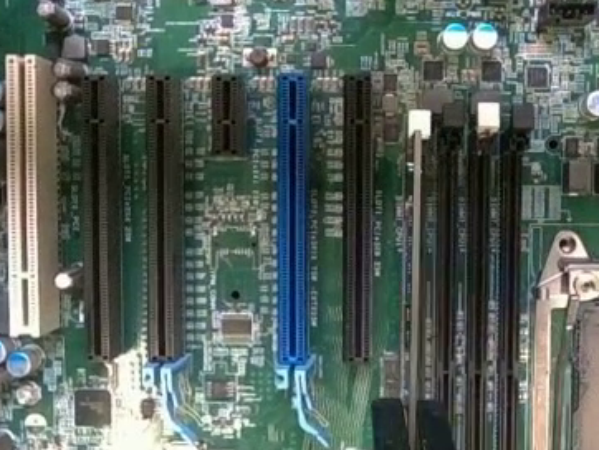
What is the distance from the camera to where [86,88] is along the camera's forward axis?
0.207 meters

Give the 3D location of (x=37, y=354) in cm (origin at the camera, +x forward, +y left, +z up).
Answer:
(22.0, 8.5, -4.2)

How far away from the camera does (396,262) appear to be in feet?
0.686

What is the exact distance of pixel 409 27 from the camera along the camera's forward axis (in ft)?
0.676

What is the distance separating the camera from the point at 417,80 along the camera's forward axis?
0.207 metres

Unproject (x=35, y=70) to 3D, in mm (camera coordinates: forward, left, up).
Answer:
(202, 79, 46)

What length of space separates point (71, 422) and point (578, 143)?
189mm

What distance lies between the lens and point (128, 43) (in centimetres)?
21.5

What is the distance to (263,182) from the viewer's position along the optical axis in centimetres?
21.3

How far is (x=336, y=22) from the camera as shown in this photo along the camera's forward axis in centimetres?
20.8

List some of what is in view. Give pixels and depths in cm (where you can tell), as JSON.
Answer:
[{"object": "ram", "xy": [414, 282]}, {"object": "white latch", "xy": [421, 124], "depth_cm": 18.9}]

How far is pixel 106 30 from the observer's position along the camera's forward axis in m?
0.215

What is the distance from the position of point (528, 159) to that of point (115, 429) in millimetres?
162

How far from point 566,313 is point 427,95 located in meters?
0.083

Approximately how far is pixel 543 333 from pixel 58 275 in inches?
6.07
